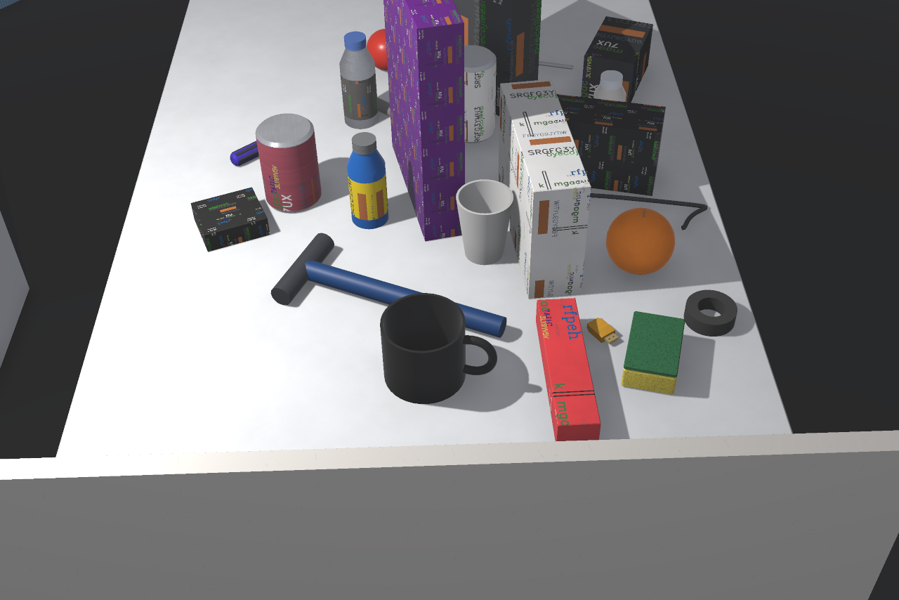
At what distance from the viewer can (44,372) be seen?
8.297ft

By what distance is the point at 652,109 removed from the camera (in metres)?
1.426

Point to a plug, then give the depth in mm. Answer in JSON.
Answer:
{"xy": [602, 331], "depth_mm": 1257}

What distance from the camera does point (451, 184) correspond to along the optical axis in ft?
4.397

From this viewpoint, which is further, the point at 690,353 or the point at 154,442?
the point at 690,353

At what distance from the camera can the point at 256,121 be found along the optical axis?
62.80 inches

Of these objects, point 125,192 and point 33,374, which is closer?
point 33,374

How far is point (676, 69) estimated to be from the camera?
3.437 m

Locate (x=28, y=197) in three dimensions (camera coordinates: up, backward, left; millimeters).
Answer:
(280, -3006, 1155)

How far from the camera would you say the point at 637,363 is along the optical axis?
1187mm

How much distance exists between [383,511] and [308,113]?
0.866 metres

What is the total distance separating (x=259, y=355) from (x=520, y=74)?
580 mm

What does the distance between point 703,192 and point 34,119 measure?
2.447 metres

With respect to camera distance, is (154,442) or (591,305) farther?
(591,305)

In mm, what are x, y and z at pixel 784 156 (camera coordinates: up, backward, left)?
(406, -3095, -947)

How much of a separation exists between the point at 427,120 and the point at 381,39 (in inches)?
16.90

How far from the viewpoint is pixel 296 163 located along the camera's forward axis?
4.543 ft

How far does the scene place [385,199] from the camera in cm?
139.9
